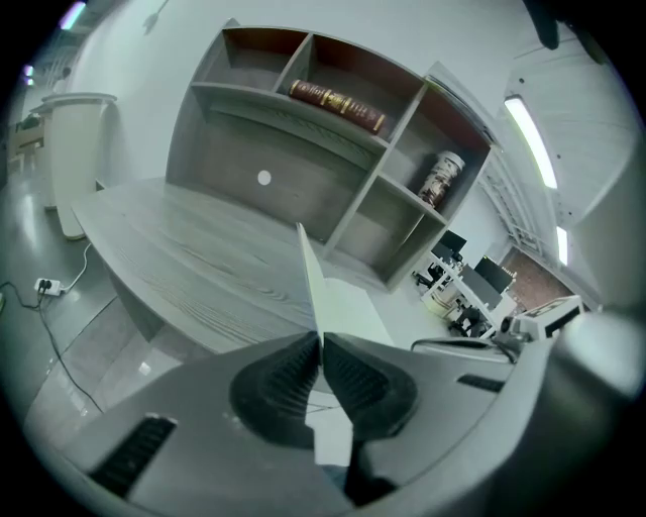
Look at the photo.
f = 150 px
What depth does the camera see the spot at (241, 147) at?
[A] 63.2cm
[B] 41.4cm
[B] 41.4cm
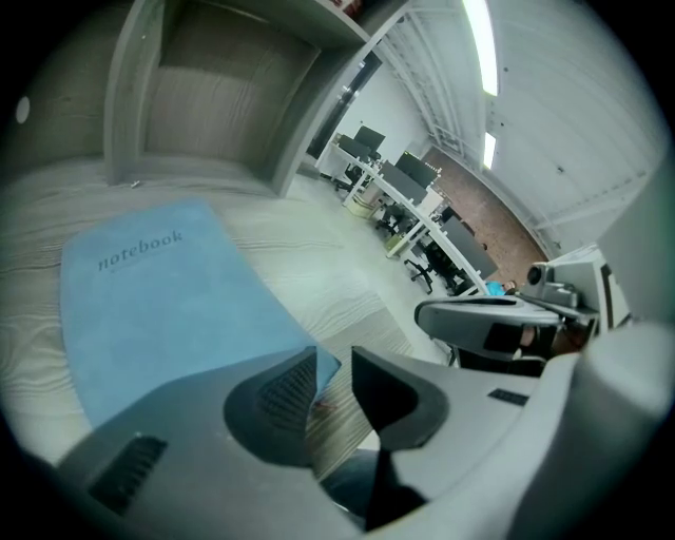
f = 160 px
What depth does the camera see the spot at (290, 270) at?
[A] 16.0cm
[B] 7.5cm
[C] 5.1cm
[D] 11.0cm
[A] 16.0cm
